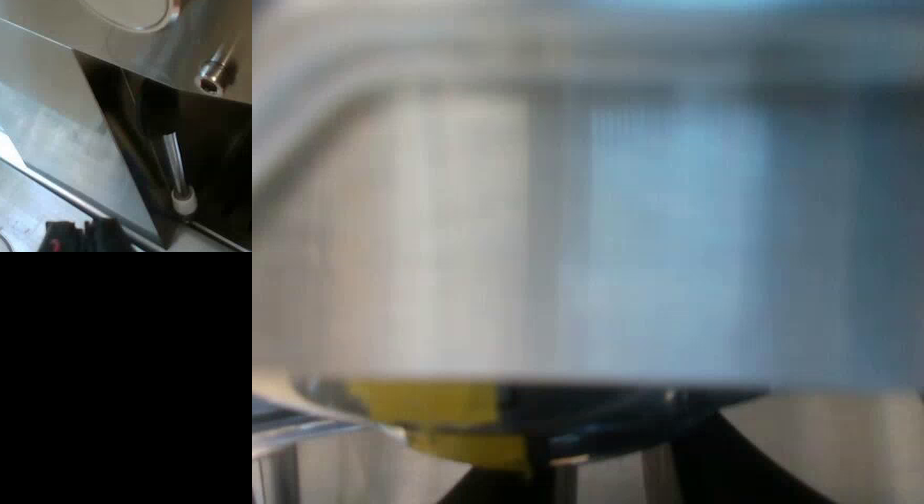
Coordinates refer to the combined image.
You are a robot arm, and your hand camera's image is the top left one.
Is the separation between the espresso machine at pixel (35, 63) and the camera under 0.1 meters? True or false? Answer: False
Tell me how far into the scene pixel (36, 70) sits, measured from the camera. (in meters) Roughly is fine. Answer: 0.23 meters
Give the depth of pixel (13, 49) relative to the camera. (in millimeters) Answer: 232 millimeters
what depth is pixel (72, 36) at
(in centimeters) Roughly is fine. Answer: 19 centimeters
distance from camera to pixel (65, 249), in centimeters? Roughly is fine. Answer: 10 centimeters
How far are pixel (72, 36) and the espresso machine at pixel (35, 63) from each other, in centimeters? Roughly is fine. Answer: 4 centimeters
